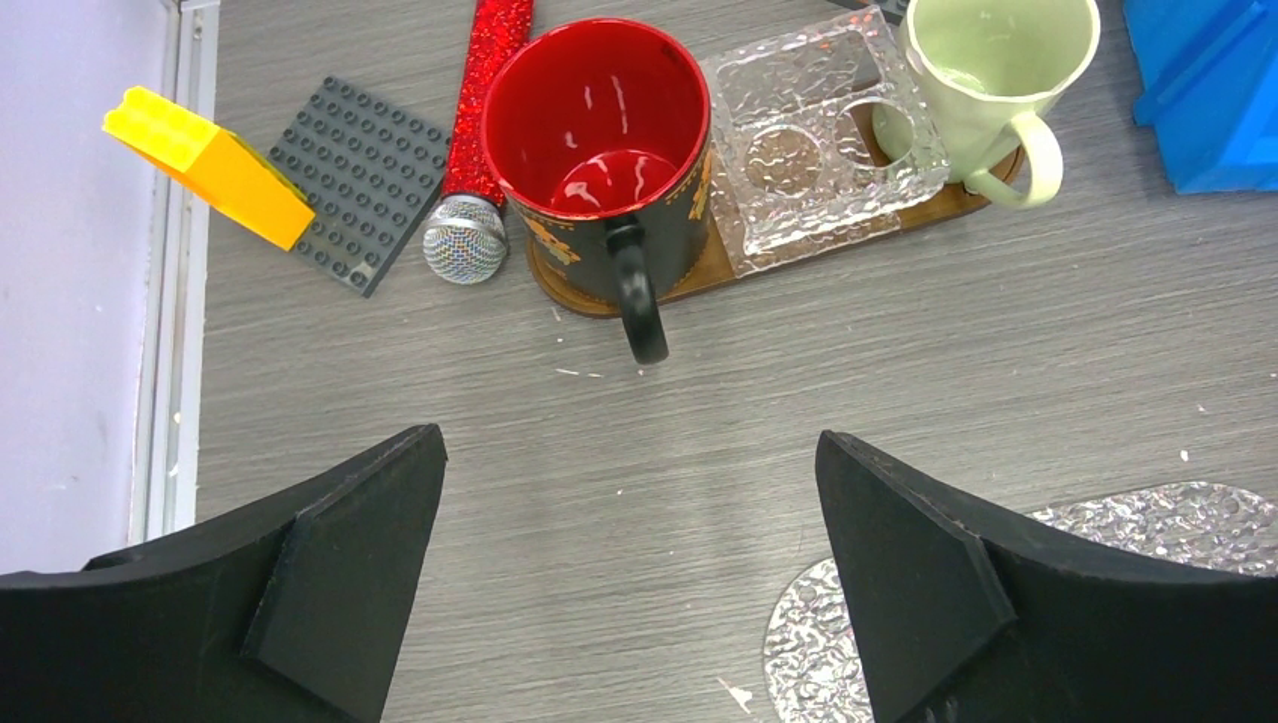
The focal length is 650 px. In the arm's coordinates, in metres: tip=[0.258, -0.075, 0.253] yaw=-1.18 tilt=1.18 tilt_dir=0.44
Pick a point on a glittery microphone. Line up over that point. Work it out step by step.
Glittery microphone: pixel (463, 244)
Going straight down, the gripper lands at: (671, 520)
Error right in the picture ~ -0.119 m
Error up in the picture ~ 0.155 m
Picture right, in the arm's axes = (cos(yaw), sin(yaw)) = (cos(-1.18), sin(-1.18)) = (0.381, -0.925)
Picture up, in the arm's axes = (-sin(yaw), cos(yaw)) = (0.925, 0.381)
Move = error right * picture right + error up * picture up = -0.119 * (0.381, -0.925) + 0.155 * (0.925, 0.381) = (0.098, 0.169) m
New position = tip + move = (0.258, -0.075) + (0.098, 0.169) = (0.356, 0.094) m
Distance to move = sqrt(0.098**2 + 0.169**2) = 0.195 m
Lined up before moving (within 0.02 m)? 0.195 >= 0.02, so no
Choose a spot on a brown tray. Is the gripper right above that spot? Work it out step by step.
Brown tray: pixel (712, 279)
Going straight down, the gripper lands at: (671, 520)
Error right in the picture ~ 0.026 m
Error up in the picture ~ 0.135 m
Picture right, in the arm's axes = (cos(yaw), sin(yaw)) = (cos(-1.18), sin(-1.18)) = (0.381, -0.925)
Picture up, in the arm's axes = (-sin(yaw), cos(yaw)) = (0.925, 0.381)
Move = error right * picture right + error up * picture up = 0.026 * (0.381, -0.925) + 0.135 * (0.925, 0.381) = (0.135, 0.027) m
New position = tip + move = (0.258, -0.075) + (0.135, 0.027) = (0.393, -0.048) m
Distance to move = sqrt(0.135**2 + 0.027**2) = 0.138 m
Lined up (within 0.02 m)? 0.138 >= 0.02, so no
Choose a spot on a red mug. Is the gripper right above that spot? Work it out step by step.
Red mug: pixel (597, 109)
Going straight down, the gripper lands at: (671, 520)
Error right in the picture ~ -0.034 m
Error up in the picture ~ 0.212 m
Picture right, in the arm's axes = (cos(yaw), sin(yaw)) = (cos(-1.18), sin(-1.18)) = (0.381, -0.925)
Picture up, in the arm's axes = (-sin(yaw), cos(yaw)) = (0.925, 0.381)
Move = error right * picture right + error up * picture up = -0.034 * (0.381, -0.925) + 0.212 * (0.925, 0.381) = (0.183, 0.112) m
New position = tip + move = (0.258, -0.075) + (0.183, 0.112) = (0.441, 0.037) m
Distance to move = sqrt(0.183**2 + 0.112**2) = 0.215 m
Lined up (within 0.02 m)? 0.215 >= 0.02, so no
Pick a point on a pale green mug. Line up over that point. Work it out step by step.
Pale green mug: pixel (996, 53)
Going straight down, the gripper lands at: (671, 520)
Error right in the picture ~ 0.191 m
Error up in the picture ~ 0.251 m
Picture right, in the arm's axes = (cos(yaw), sin(yaw)) = (cos(-1.18), sin(-1.18)) = (0.381, -0.925)
Picture up, in the arm's axes = (-sin(yaw), cos(yaw)) = (0.925, 0.381)
Move = error right * picture right + error up * picture up = 0.191 * (0.381, -0.925) + 0.251 * (0.925, 0.381) = (0.305, -0.081) m
New position = tip + move = (0.258, -0.075) + (0.305, -0.081) = (0.563, -0.156) m
Distance to move = sqrt(0.305**2 + (-0.081)**2) = 0.316 m
Lined up before moving (within 0.02 m)? 0.316 >= 0.02, so no
